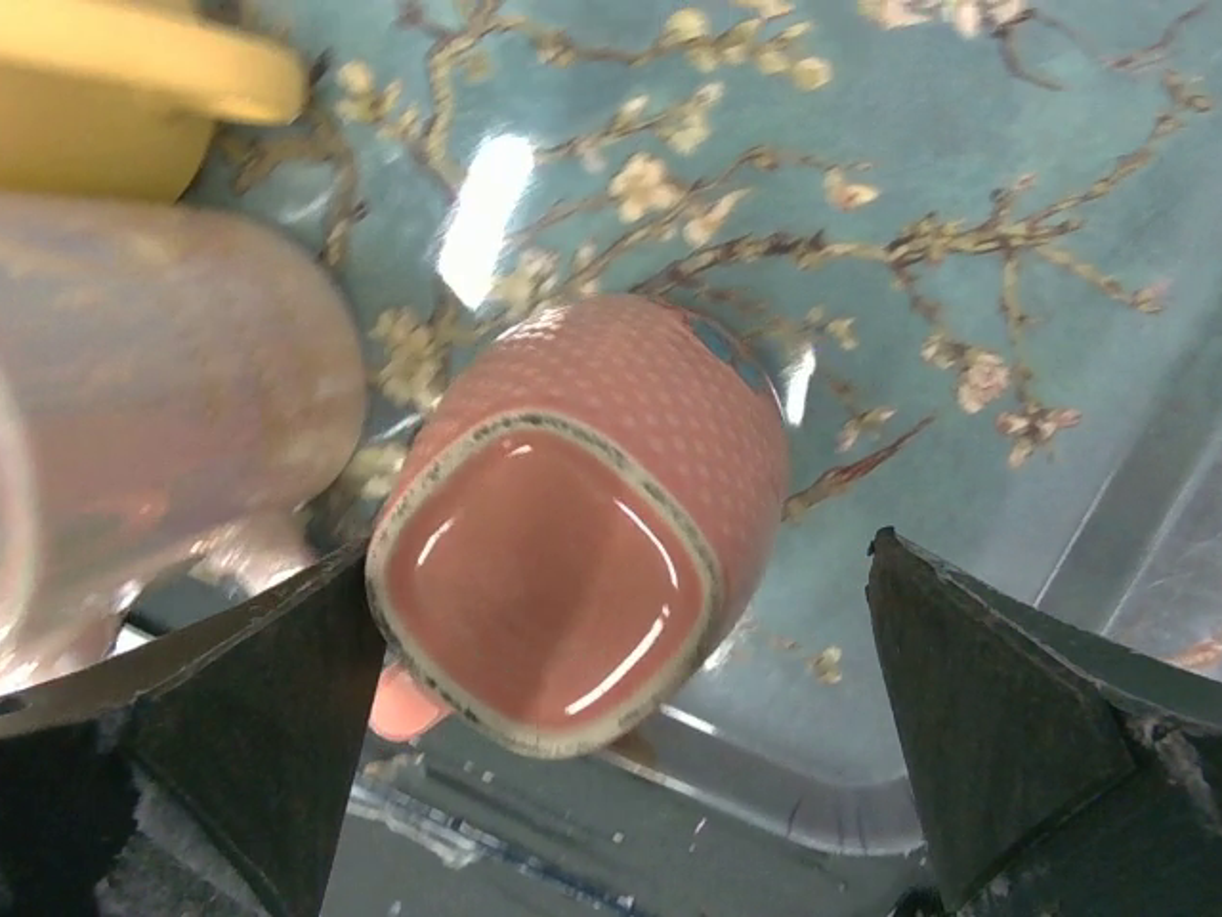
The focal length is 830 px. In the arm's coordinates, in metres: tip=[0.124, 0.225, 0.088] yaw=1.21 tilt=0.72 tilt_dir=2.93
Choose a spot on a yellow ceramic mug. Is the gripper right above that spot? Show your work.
Yellow ceramic mug: pixel (62, 96)
Spot straight below the gripper: (630, 554)
Gap right in the image ≈ -0.118 m
Gap up in the image ≈ 0.087 m
Image right, in the arm's axes = (cos(yaw), sin(yaw)) = (cos(1.21), sin(1.21)) = (0.353, 0.936)
Image up, in the arm's axes = (-sin(yaw), cos(yaw)) = (-0.936, 0.353)
Move = gap right × image right + gap up × image up = -0.118 × (0.353, 0.936) + 0.087 × (-0.936, 0.353) = (-0.123, -0.080) m
Target = tip + move = (0.124, 0.225) + (-0.123, -0.080) = (0.001, 0.145) m
Distance to move = √((-0.123)² + (-0.080)²) = 0.147 m
Lined up (within 0.02 m)? 0.147 ≥ 0.02, so no
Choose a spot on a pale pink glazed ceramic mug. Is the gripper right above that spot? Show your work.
Pale pink glazed ceramic mug: pixel (579, 526)
Spot straight below the gripper: (630, 554)
Gap right in the image ≈ -0.004 m
Gap up in the image ≈ 0.013 m
Image right, in the arm's axes = (cos(yaw), sin(yaw)) = (cos(1.21), sin(1.21)) = (0.353, 0.936)
Image up, in the arm's axes = (-sin(yaw), cos(yaw)) = (-0.936, 0.353)
Move = gap right × image right + gap up × image up = -0.004 × (0.353, 0.936) + 0.013 × (-0.936, 0.353) = (-0.014, 0.001) m
Target = tip + move = (0.124, 0.225) + (-0.014, 0.001) = (0.110, 0.226) m
Distance to move = √((-0.014)² + 0.001²) = 0.014 m
Lined up (within 0.02 m)? 0.014 < 0.02, so yes
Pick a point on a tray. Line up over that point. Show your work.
Tray: pixel (1005, 220)
Spot straight below the gripper: (630, 554)
Gap right in the image ≈ 0.082 m
Gap up in the image ≈ 0.065 m
Image right, in the arm's axes = (cos(yaw), sin(yaw)) = (cos(1.21), sin(1.21)) = (0.353, 0.936)
Image up, in the arm's axes = (-sin(yaw), cos(yaw)) = (-0.936, 0.353)
Move = gap right × image right + gap up × image up = 0.082 × (0.353, 0.936) + 0.065 × (-0.936, 0.353) = (-0.032, 0.100) m
Target = tip + move = (0.124, 0.225) + (-0.032, 0.100) = (0.092, 0.325) m
Distance to move = √((-0.032)² + 0.100²) = 0.105 m
Lined up before the move (within 0.02 m)? 0.105 ≥ 0.02, so no
